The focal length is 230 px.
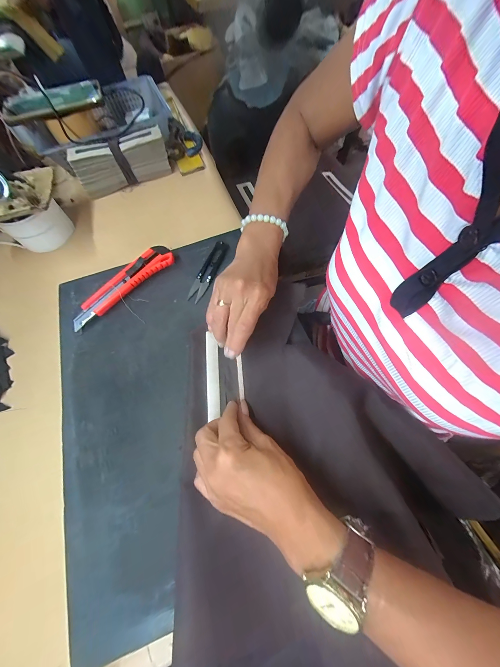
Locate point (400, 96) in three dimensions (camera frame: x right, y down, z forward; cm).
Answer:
(9.8, -15.3, 15.1)

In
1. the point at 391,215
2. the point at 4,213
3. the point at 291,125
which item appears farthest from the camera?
the point at 4,213

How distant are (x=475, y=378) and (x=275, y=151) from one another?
312 mm

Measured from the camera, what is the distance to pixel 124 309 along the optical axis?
31.3cm

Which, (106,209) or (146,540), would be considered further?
(106,209)

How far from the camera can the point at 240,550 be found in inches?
8.32

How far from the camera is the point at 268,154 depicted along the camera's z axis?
0.975 ft

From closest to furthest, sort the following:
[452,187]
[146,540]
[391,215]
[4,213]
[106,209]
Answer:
[452,187] → [391,215] → [146,540] → [4,213] → [106,209]

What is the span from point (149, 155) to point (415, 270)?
47.3cm

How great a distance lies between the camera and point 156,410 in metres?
0.262

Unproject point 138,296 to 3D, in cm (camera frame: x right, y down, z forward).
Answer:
(-15.2, -5.0, 31.9)

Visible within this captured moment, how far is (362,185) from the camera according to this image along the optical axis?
0.187 metres

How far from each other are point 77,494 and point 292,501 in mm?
216

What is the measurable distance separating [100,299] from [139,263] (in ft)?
0.226

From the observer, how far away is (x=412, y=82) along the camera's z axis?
14.4cm

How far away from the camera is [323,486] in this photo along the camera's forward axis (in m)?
0.226

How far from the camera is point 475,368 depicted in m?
0.145

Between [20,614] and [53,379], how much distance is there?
9.56 inches

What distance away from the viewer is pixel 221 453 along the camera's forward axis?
18.5cm

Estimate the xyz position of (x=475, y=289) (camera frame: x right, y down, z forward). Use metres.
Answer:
(0.125, -0.024, 0.130)

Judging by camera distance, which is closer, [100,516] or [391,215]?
[391,215]

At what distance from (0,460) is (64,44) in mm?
1799

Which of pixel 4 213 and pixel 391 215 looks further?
pixel 4 213
